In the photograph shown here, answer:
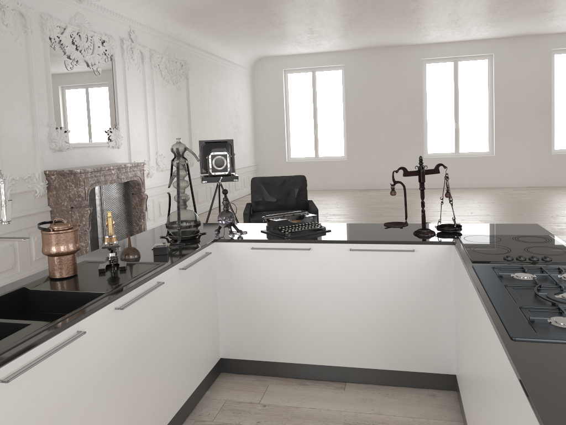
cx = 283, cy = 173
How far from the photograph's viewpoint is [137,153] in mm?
7826

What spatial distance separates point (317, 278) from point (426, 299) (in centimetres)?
65

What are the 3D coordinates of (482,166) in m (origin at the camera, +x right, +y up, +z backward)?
(5.23, 0.19, -12.83)

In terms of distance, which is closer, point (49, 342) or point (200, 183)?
point (49, 342)

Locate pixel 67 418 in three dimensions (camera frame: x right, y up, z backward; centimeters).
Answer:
(-77, -87, -174)

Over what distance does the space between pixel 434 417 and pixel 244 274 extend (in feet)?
4.38

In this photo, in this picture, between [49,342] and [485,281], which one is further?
[485,281]

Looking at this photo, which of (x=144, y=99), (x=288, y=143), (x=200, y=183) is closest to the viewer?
(x=144, y=99)

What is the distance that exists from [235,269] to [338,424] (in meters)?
1.07

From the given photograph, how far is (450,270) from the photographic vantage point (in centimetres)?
280

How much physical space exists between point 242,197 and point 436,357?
33.0 feet

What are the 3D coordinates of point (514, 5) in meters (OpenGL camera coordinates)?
(4.37, 3.16, -9.23)

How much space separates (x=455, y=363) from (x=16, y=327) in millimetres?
2299

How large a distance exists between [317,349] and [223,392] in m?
0.62

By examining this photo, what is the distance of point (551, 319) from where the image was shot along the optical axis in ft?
5.24

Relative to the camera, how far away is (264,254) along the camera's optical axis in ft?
10.0

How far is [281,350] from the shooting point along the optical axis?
3081 millimetres

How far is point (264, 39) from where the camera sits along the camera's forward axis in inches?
450

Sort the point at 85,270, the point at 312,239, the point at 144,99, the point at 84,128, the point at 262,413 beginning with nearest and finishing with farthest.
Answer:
the point at 85,270 → the point at 262,413 → the point at 312,239 → the point at 84,128 → the point at 144,99

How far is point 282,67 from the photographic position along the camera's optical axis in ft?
45.5

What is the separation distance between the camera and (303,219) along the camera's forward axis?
3.29 meters

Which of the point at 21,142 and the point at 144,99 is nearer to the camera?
the point at 21,142

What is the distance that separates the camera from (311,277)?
300cm
